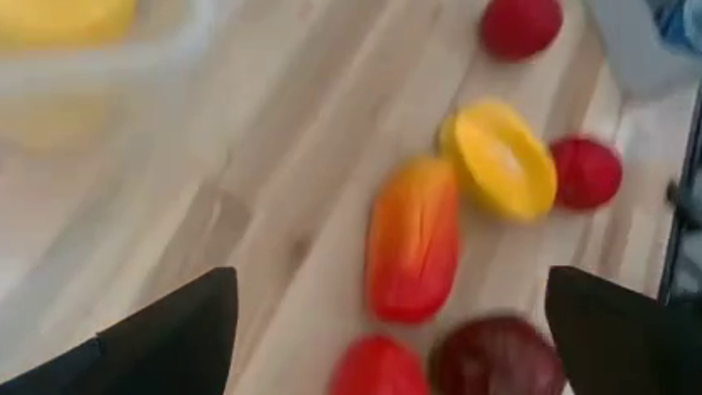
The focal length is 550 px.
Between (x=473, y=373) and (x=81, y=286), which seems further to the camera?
(x=473, y=373)

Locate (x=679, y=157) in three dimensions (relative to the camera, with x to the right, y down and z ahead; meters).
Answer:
(0.353, -0.044, 0.584)

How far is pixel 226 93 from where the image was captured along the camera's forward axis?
14.34 inches

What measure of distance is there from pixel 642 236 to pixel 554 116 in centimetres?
14.5

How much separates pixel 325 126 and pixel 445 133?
3.59 inches

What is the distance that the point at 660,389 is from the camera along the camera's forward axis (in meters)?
0.074

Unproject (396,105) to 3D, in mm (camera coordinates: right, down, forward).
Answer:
(35, -72, 427)

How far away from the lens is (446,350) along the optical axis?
0.360 metres

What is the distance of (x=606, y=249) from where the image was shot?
1.625 feet

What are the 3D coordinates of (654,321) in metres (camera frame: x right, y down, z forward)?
(0.044, 0.018, 0.079)

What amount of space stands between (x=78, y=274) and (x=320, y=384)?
158mm

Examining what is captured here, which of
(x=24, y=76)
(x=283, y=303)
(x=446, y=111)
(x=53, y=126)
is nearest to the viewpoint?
(x=24, y=76)

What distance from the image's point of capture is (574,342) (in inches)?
3.80

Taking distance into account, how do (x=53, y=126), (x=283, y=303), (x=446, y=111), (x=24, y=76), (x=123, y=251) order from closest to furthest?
(x=24, y=76) → (x=53, y=126) → (x=123, y=251) → (x=283, y=303) → (x=446, y=111)

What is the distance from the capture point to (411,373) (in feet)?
1.060

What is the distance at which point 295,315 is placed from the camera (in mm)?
348

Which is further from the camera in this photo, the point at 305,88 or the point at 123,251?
the point at 305,88

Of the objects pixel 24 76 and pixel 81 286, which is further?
pixel 81 286

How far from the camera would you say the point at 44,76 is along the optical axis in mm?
186

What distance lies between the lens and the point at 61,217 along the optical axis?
300 millimetres

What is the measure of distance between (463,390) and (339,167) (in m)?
0.170

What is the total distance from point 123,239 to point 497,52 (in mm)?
341

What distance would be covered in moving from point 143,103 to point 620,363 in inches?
12.45
